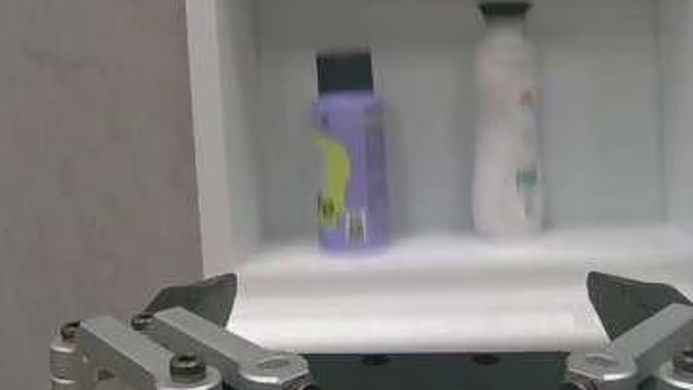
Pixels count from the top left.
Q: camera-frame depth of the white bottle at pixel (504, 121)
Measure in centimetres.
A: 45.1 centimetres
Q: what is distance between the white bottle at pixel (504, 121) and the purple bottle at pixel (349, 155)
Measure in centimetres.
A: 9.5 centimetres
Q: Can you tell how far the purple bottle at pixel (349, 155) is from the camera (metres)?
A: 0.441 metres
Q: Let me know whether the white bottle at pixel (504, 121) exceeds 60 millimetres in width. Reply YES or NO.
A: NO
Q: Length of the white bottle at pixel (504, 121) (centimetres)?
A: 14.2 centimetres
